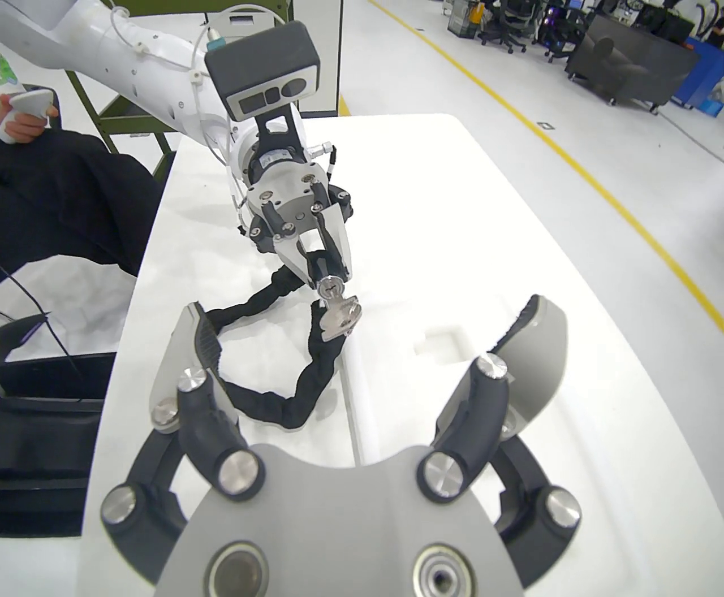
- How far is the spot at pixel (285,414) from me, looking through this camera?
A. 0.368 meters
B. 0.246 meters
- B. 0.246 meters
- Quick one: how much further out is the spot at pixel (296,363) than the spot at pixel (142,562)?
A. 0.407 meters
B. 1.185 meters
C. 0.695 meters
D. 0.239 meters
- D. 0.239 meters
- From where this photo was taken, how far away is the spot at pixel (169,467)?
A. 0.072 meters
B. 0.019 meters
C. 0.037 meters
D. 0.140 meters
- A. 0.072 meters
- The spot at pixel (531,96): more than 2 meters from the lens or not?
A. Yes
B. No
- A. Yes
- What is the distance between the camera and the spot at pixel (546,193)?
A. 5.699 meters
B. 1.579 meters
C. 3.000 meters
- B. 1.579 meters
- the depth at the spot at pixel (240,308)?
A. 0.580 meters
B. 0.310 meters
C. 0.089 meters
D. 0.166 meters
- B. 0.310 meters
